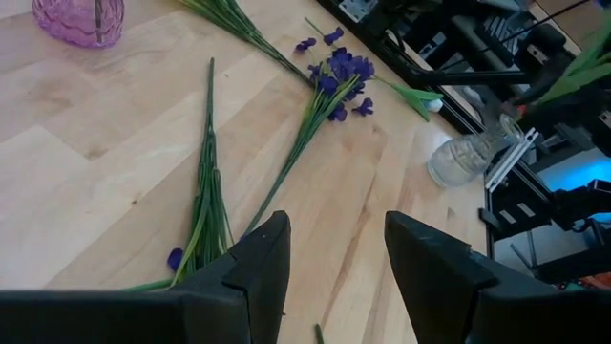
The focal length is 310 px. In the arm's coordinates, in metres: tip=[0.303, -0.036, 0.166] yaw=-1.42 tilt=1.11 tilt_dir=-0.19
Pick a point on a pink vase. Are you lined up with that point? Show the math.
Pink vase: pixel (83, 22)
Where the gripper would land if lowered straight down: (190, 320)
Gap right in the picture ≈ -0.153 m
Gap up in the picture ≈ 0.215 m
Picture right, in the arm's axes = (cos(yaw), sin(yaw)) = (cos(-1.42), sin(-1.42)) = (0.150, -0.989)
Picture up, in the arm's axes = (-sin(yaw), cos(yaw)) = (0.989, 0.150)
Move = gap right · picture right + gap up · picture up = -0.153 · (0.150, -0.989) + 0.215 · (0.989, 0.150) = (0.190, 0.184) m
Target = tip + move = (0.303, -0.036) + (0.190, 0.184) = (0.493, 0.148) m
Length of the move = √(0.190² + 0.184²) = 0.264 m
Lined up (within 0.02 m)? 0.264 ≥ 0.02, so no
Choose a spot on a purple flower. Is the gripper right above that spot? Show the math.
Purple flower: pixel (364, 109)
Where the gripper would land if lowered straight down: (190, 320)
Gap right in the picture ≈ 0.185 m
Gap up in the picture ≈ 0.320 m
Picture right, in the arm's axes = (cos(yaw), sin(yaw)) = (cos(-1.42), sin(-1.42)) = (0.150, -0.989)
Picture up, in the arm's axes = (-sin(yaw), cos(yaw)) = (0.989, 0.150)
Move = gap right · picture right + gap up · picture up = 0.185 · (0.150, -0.989) + 0.320 · (0.989, 0.150) = (0.344, -0.135) m
Target = tip + move = (0.303, -0.036) + (0.344, -0.135) = (0.647, -0.171) m
Length of the move = √(0.344² + (-0.135)²) = 0.370 m
Lined up (within 0.02 m)? 0.370 ≥ 0.02, so no
